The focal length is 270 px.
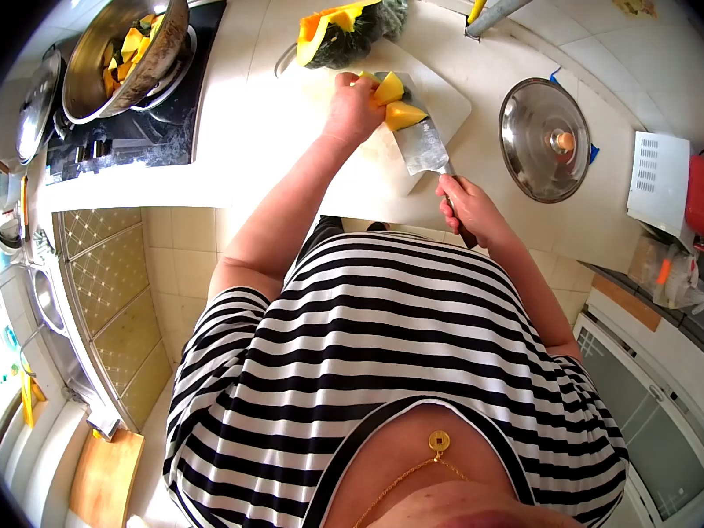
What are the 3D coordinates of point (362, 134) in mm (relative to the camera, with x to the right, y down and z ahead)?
(11, -166, 319)

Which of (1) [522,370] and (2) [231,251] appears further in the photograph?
(2) [231,251]

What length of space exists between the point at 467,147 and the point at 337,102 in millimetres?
320

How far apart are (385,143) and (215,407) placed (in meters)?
0.493

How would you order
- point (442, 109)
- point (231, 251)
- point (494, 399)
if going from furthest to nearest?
point (442, 109)
point (231, 251)
point (494, 399)

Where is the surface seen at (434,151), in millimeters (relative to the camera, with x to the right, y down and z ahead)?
(121, -170, 365)

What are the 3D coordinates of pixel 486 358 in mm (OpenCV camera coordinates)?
(99, 69, 172)

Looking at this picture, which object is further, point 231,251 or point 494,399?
point 231,251

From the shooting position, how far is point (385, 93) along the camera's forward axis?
33.8 cm

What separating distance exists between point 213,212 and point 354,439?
1.362m

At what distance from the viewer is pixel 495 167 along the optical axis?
51.3cm

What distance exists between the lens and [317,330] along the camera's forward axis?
0.185m

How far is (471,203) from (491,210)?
0.098 ft

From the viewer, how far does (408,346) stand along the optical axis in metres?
0.184

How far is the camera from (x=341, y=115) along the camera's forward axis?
0.313 m

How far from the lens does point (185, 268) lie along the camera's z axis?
133.1 cm

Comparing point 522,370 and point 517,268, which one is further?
point 517,268

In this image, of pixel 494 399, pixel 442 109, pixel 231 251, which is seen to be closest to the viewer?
pixel 494 399

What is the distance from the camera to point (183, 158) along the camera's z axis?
461 mm

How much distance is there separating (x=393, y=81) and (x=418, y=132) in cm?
9.0

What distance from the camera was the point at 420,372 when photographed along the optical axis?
176mm

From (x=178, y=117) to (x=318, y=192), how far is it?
41.2 cm

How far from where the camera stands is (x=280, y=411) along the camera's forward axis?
14.4 cm
